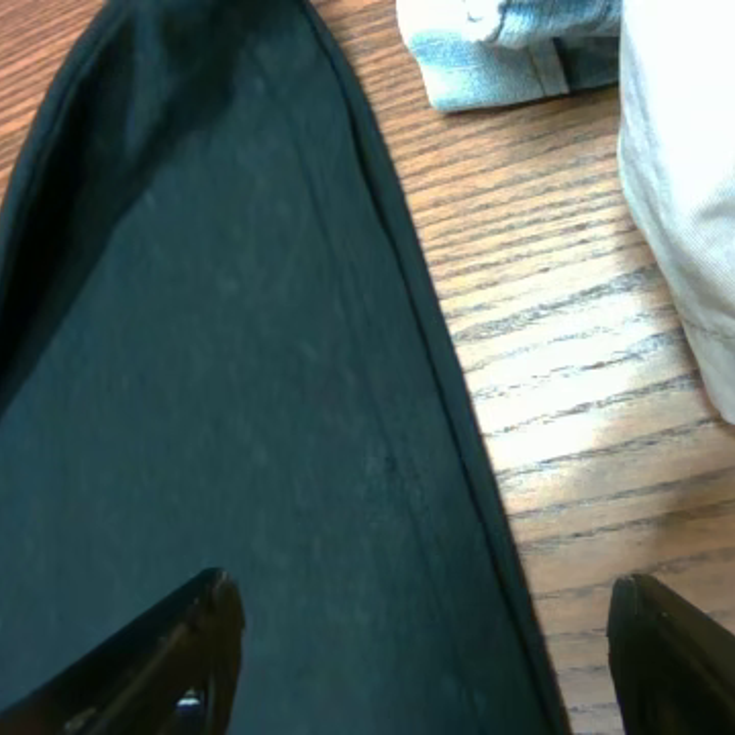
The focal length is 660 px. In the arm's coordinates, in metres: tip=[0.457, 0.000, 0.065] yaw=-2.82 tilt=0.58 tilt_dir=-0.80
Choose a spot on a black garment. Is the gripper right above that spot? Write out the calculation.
Black garment: pixel (168, 401)
Spot straight below the gripper: (503, 531)
Gap right in the image ≈ -0.101 m
Gap up in the image ≈ 0.033 m
Image right, in the arm's axes = (cos(yaw), sin(yaw)) = (cos(-2.82), sin(-2.82)) = (-0.949, -0.316)
Image up, in the arm's axes = (-sin(yaw), cos(yaw)) = (0.316, -0.949)
Move = gap right × image right + gap up × image up = -0.101 × (-0.949, -0.316) + 0.033 × (0.316, -0.949) = (0.106, 0.001) m
New position = tip + move = (0.457, 0.000) + (0.106, 0.001) = (0.563, 0.001) m
Length of the move = √(0.106² + 0.001²) = 0.106 m
Lined up (within 0.02 m)? 0.106 ≥ 0.02, so no
